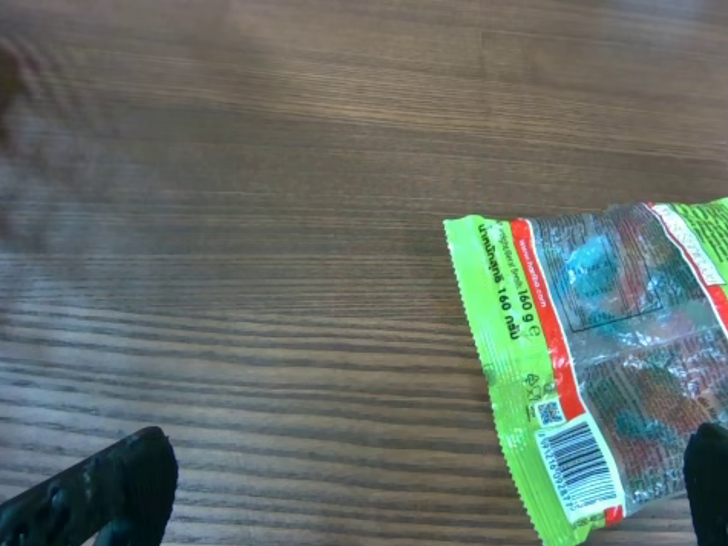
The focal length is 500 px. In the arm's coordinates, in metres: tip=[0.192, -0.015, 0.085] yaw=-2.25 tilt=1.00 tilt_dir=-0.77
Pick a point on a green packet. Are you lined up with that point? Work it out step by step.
Green packet: at (662, 322)
Going straight down, the gripper lands at: (387, 508)
Error right in the picture ≈ 0.111 m
Error up in the picture ≈ 0.071 m
Picture right, in the arm's axes = (cos(yaw), sin(yaw)) = (cos(-2.25), sin(-2.25)) = (-0.628, -0.778)
Picture up, in the arm's axes = (-sin(yaw), cos(yaw)) = (0.778, -0.628)
Move = error right × picture right + error up × picture up = 0.111 × (-0.628, -0.778) + 0.071 × (0.778, -0.628) = (-0.014, -0.131) m
Target = tip + move = (0.192, -0.015) + (-0.014, -0.131) = (0.178, -0.146) m
Length of the move = √((-0.014)² + (-0.131)²) = 0.132 m
Lined up (within 0.02 m)? 0.132 ≥ 0.02, so no
